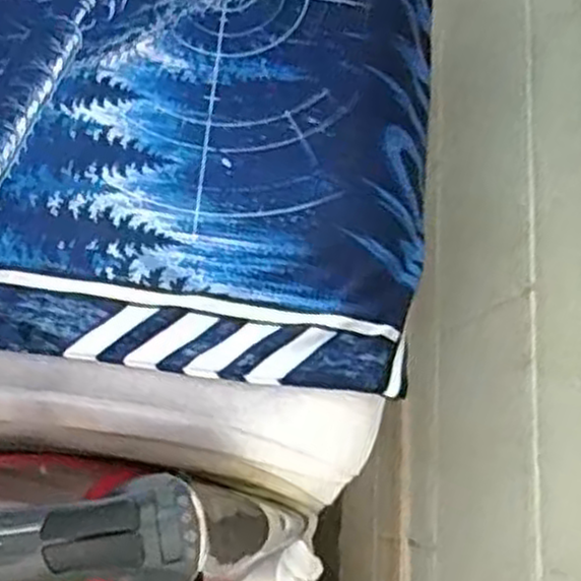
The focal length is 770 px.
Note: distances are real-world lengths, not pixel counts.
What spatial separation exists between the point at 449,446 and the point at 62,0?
20.55 inches

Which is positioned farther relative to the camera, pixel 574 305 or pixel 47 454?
pixel 574 305

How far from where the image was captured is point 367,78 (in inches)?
19.83

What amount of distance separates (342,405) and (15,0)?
32.4 cm

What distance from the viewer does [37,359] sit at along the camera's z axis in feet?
1.37

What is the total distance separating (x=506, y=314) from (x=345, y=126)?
29.6 cm

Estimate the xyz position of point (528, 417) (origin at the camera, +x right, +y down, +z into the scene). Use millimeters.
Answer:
(180, 99, 651)

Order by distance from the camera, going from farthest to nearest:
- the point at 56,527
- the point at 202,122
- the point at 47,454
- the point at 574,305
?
1. the point at 574,305
2. the point at 202,122
3. the point at 47,454
4. the point at 56,527

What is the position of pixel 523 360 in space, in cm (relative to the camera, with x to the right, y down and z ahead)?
(18.2, 5.5, 67.2)

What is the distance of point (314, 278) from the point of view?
0.46 metres

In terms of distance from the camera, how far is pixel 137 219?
0.45m

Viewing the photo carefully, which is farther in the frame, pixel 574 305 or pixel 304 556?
pixel 574 305

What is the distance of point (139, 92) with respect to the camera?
18.34 inches

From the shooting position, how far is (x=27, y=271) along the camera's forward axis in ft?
1.40

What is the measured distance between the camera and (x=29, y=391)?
0.41 meters

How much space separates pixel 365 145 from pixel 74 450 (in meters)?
0.25

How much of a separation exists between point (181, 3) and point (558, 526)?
1.445 ft

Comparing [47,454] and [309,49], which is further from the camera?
[309,49]

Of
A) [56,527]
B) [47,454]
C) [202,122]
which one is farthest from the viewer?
[202,122]

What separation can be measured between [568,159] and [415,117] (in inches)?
6.53

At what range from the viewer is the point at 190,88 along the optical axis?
474 millimetres

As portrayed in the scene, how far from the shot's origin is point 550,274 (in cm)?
62.8

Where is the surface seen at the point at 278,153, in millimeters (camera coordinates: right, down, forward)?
(-9, -83, 476)
